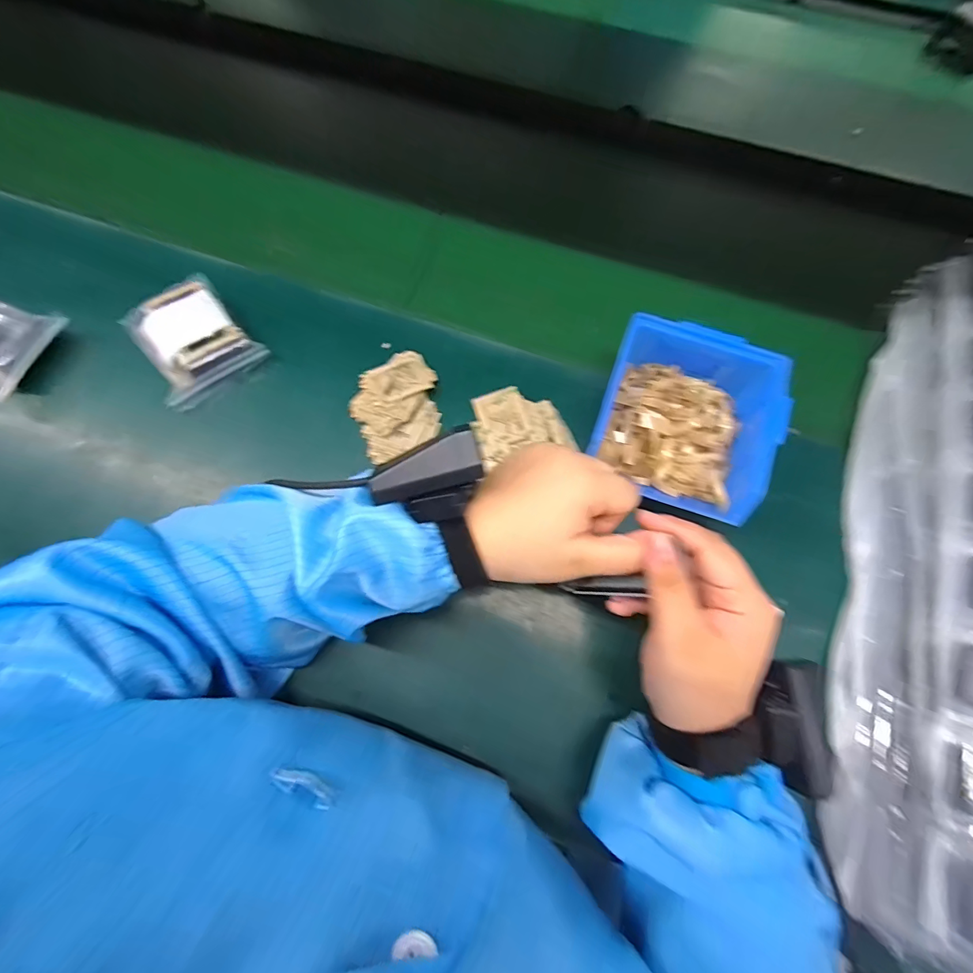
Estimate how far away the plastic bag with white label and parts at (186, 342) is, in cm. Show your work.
Opposite edges: (143, 301), (205, 396)
Physical span ≈ 10.1 cm
Span in pixels = √((205 - 143)² + (396 - 301)²) = 113 px
Focal length ≈ 440 px
Depth = focal length · physical span / span in pixels = 440 · 10.1 / 113 = 39.3 cm
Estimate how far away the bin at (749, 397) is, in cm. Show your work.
Opposite edges: (604, 390), (781, 445)
Physical span ≈ 14.6 cm
Span in pixels = √((781 - 604)² + (445 - 390)²) = 185 px
Depth = focal length · physical span / span in pixels = 440 · 14.6 / 185 = 34.7 cm
